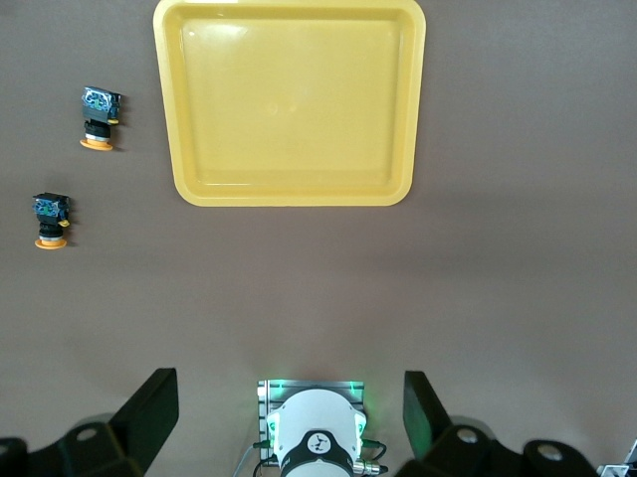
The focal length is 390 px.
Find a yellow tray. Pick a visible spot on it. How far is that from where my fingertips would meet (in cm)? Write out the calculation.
Where the fingertips would meet: pixel (295, 380), depth ≈ 16.4 cm
Yellow tray: pixel (293, 94), depth ≈ 52.4 cm
Ahead = object depth - fingertip depth = 52.4 - 16.4 = 36.0 cm
Right of the fingertips ≈ -2.7 cm
Down from the fingertips ≈ -25.8 cm
Straight-line distance = sqrt(ahead^2 + right^2 + down^2) = sqrt(36.0^2 + (-2.7)^2 + (-25.8)^2) = 44.4 cm
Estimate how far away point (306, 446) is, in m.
0.600
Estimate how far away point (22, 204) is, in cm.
57.4
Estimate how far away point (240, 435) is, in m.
0.750
